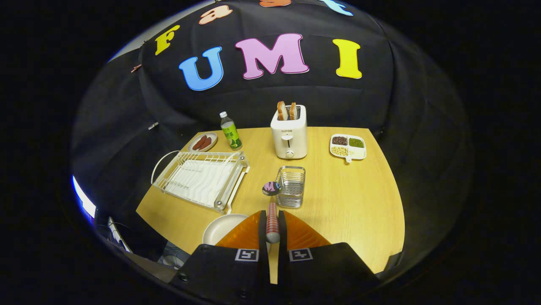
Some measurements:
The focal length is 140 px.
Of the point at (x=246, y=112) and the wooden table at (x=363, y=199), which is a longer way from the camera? point at (x=246, y=112)
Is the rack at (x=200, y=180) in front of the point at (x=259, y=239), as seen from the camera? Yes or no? No
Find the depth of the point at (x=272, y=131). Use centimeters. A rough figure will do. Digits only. 48
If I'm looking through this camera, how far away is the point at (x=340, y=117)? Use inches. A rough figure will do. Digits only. 29
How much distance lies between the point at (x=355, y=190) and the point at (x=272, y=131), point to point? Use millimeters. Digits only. 359
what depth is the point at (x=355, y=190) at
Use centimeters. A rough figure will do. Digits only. 37
